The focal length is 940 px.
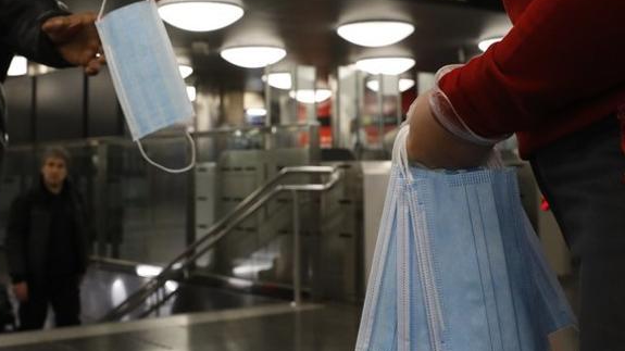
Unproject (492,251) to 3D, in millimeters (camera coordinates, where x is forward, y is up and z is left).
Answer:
(1015, -79, -188)

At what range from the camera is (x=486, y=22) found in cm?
1370

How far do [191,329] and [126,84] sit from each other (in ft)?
16.1

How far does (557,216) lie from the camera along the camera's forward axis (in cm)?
97

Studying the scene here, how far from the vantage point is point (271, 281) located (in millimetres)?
9183

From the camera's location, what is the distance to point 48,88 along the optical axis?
1899 centimetres

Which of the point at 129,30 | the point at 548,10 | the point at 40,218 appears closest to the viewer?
the point at 548,10

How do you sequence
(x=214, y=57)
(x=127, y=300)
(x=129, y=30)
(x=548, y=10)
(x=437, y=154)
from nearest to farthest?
(x=548, y=10) → (x=437, y=154) → (x=129, y=30) → (x=127, y=300) → (x=214, y=57)

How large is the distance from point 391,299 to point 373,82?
15.5 m

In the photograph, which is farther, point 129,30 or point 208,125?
point 208,125

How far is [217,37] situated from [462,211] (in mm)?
14131

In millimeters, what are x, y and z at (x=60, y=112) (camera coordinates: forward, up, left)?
(18603, 1261, 5069)

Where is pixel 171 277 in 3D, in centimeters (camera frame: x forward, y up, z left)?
(1049, -113, 158)

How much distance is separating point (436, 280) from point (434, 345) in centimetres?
7

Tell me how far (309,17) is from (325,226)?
5.57 meters

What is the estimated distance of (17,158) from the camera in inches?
648

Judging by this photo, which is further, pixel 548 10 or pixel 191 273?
pixel 191 273

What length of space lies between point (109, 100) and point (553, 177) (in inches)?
684

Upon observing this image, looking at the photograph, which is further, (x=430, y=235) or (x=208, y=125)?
(x=208, y=125)

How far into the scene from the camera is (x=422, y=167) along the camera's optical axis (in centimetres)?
102

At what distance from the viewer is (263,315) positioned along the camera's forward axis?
6.91 meters

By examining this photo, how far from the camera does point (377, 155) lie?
15281 millimetres

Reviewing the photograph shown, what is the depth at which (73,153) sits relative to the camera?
46.3 ft
